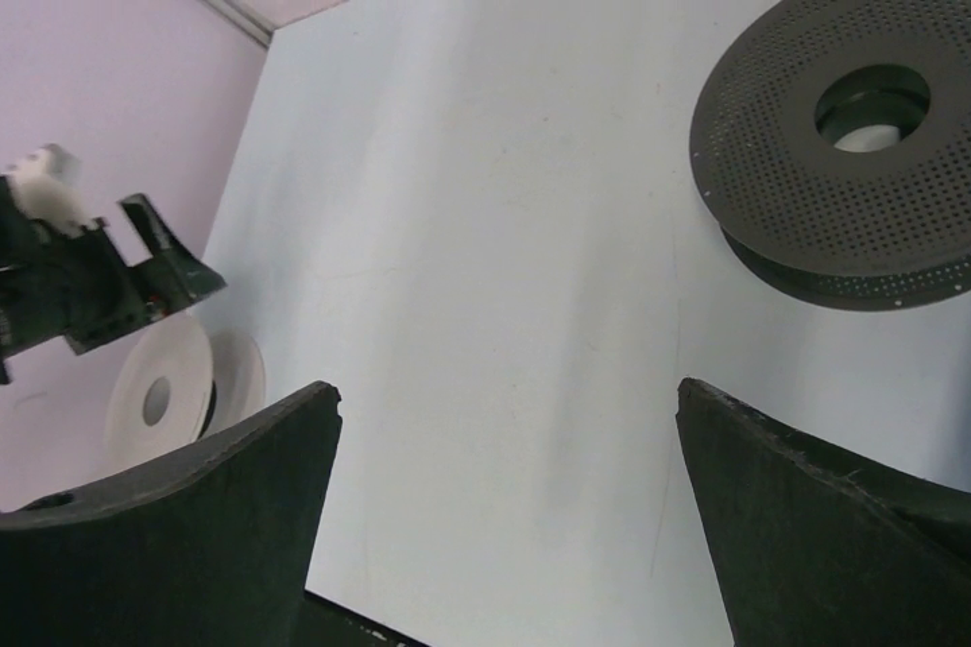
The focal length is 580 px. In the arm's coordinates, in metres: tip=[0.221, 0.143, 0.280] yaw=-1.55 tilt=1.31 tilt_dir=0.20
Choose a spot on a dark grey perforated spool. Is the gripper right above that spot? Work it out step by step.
Dark grey perforated spool: pixel (875, 229)
Where the gripper would land: (744, 484)
Offset right in the image ≈ 0.095 m
Offset up in the image ≈ 0.116 m
Image right, in the arm's axes = (cos(yaw), sin(yaw)) = (cos(-1.55), sin(-1.55)) = (0.021, -1.000)
Image up, in the arm's axes = (-sin(yaw), cos(yaw)) = (1.000, 0.021)
Move = offset right × image right + offset up × image up = 0.095 × (0.021, -1.000) + 0.116 × (1.000, 0.021) = (0.118, -0.093) m
New position = tip + move = (0.221, 0.143) + (0.118, -0.093) = (0.339, 0.050) m
Length of the move = √(0.118² + (-0.093)²) = 0.150 m
Lined up (within 0.02 m)? 0.150 ≥ 0.02, so no
